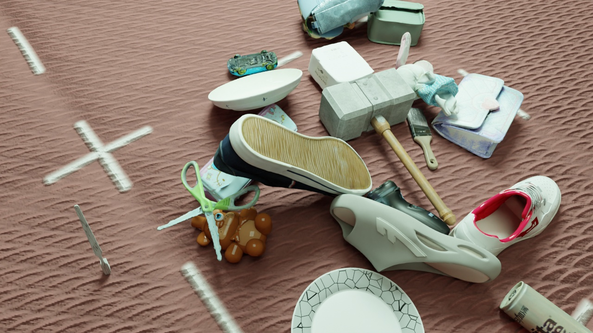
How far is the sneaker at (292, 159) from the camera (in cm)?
68.5
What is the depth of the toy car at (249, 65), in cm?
89.2
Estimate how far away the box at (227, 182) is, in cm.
74.9
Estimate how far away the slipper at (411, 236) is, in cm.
64.0
